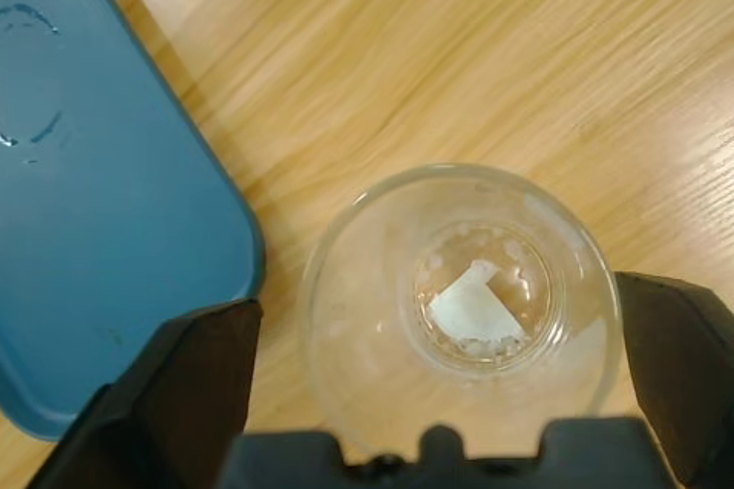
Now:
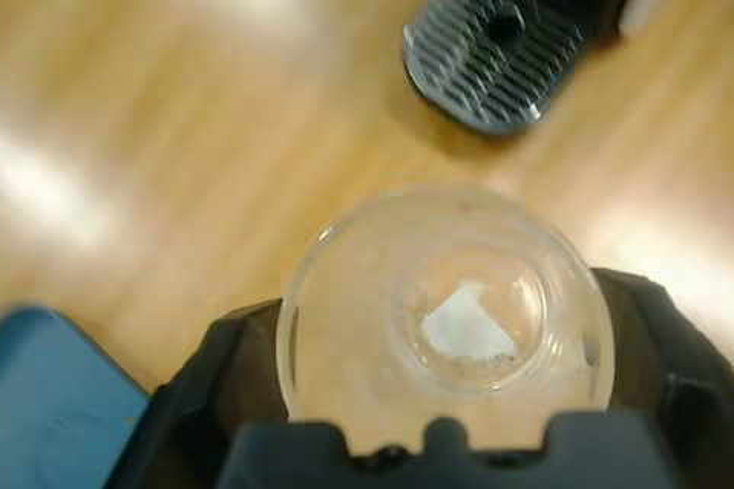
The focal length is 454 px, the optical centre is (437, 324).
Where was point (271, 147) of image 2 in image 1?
out of view
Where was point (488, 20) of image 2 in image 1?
out of view
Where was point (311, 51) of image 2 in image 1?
out of view
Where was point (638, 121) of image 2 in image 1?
out of view
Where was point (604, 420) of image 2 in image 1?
on the gripper
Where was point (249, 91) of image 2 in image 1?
out of view
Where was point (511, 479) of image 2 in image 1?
on the gripper
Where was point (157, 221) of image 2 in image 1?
out of view
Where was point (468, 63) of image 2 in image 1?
out of view
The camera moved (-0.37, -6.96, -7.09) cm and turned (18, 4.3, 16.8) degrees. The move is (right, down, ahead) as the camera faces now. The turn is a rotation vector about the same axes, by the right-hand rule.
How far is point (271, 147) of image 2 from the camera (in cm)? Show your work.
In image 1: out of view, so can't triangulate
Depth ≈ 27.2 cm
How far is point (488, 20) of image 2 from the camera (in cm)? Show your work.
In image 1: out of view, so can't triangulate
Depth ≈ 23.6 cm
